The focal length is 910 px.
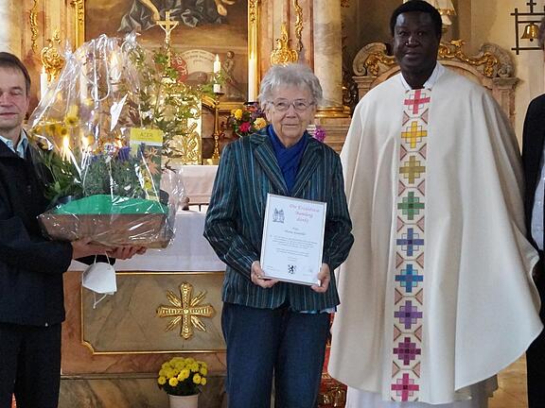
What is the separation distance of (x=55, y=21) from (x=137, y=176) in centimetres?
617

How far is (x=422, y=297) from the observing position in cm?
340

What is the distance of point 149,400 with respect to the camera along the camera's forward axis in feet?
14.6

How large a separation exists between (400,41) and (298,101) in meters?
0.61

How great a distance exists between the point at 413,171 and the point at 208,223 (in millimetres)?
911

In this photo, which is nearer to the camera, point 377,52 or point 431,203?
point 431,203

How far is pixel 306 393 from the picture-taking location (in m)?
2.89

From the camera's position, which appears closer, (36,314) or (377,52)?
(36,314)

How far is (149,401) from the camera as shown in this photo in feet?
14.6

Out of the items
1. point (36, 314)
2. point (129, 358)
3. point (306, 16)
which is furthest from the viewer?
point (306, 16)

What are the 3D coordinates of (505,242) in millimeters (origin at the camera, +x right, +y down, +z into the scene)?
(831, 137, 3216)

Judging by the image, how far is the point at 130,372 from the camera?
443cm

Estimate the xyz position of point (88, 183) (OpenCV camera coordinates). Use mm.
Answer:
(-548, -61, 2729)

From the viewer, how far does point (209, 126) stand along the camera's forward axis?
329 inches

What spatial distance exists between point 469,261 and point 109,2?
242 inches

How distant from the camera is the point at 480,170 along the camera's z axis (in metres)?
3.32

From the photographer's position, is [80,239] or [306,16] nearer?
[80,239]

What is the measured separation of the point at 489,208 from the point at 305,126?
2.65ft

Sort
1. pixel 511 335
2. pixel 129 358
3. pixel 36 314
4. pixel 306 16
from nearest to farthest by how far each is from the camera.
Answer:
1. pixel 36 314
2. pixel 511 335
3. pixel 129 358
4. pixel 306 16

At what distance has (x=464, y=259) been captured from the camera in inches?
131

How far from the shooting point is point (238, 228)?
9.63 feet

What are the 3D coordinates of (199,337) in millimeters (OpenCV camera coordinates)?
(-356, 650, 4428)

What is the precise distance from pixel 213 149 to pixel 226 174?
17.4 ft
